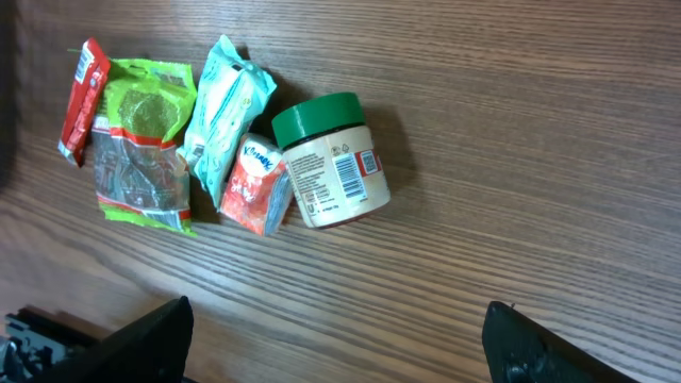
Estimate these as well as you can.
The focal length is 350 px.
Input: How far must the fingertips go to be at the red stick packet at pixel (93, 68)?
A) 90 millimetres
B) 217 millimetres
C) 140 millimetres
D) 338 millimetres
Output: D
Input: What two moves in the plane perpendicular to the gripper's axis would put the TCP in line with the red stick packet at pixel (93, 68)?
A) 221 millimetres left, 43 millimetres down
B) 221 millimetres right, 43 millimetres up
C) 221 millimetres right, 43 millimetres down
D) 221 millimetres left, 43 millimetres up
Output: D
